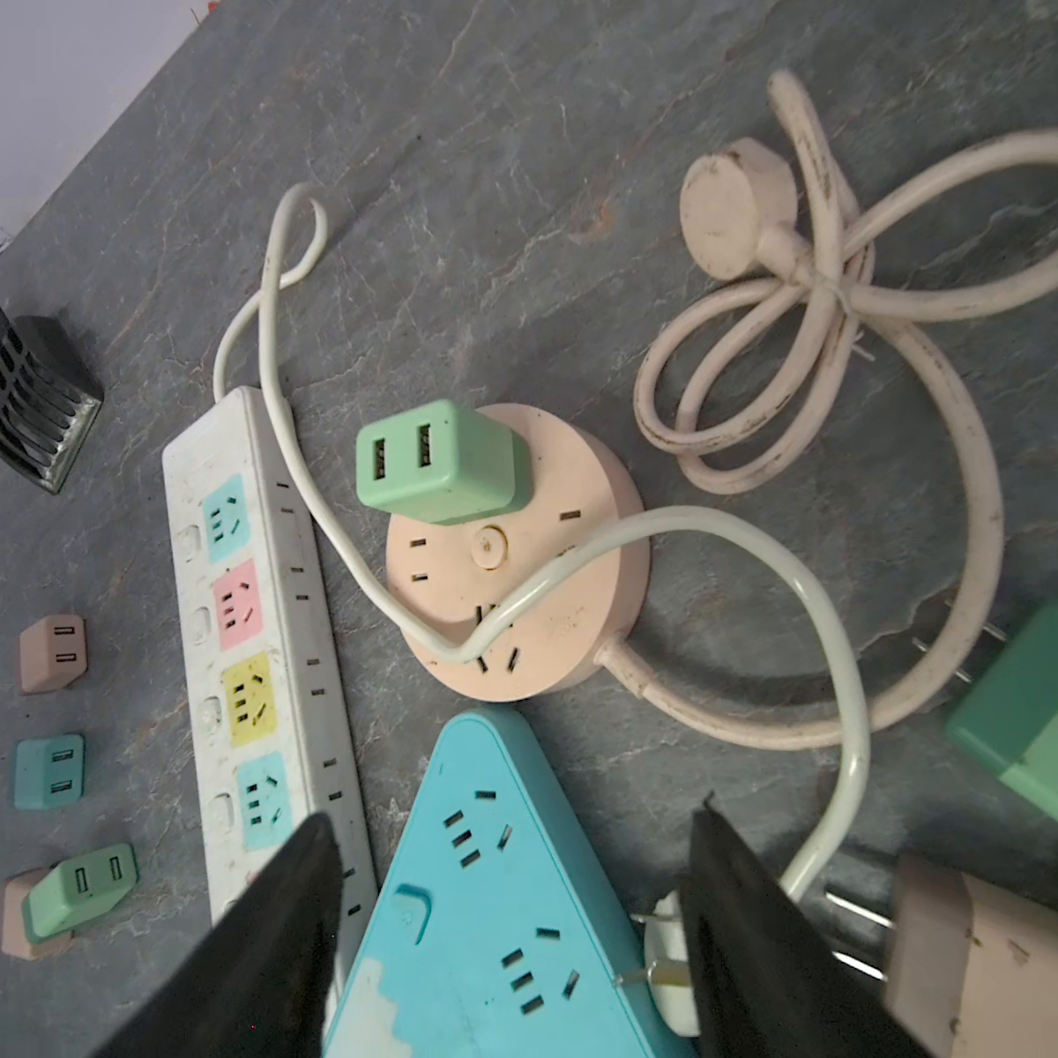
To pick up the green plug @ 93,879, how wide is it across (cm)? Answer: I'd say 3.5 centimeters.
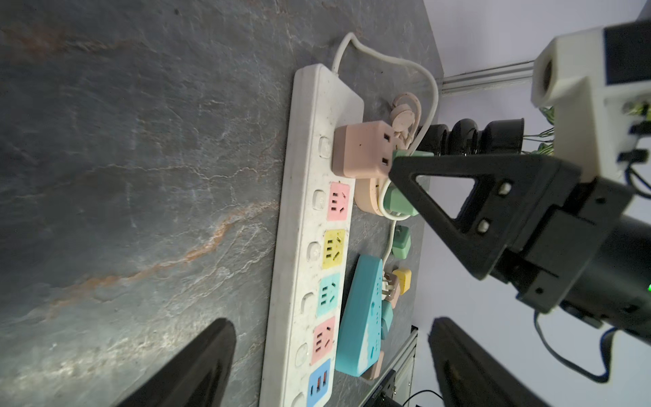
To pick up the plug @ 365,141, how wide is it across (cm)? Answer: I'd say 5.0 centimeters.
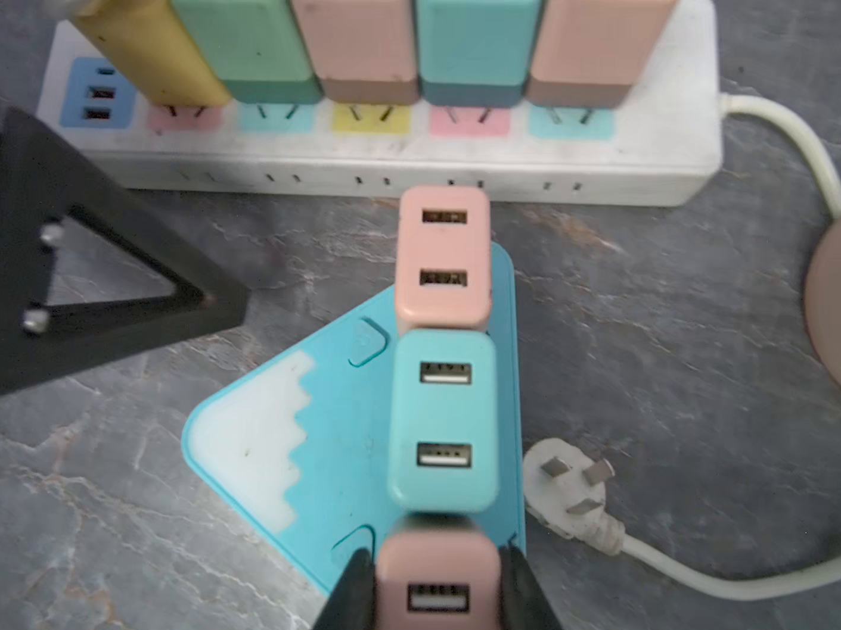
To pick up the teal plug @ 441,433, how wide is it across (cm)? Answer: I'd say 2.5 centimeters.
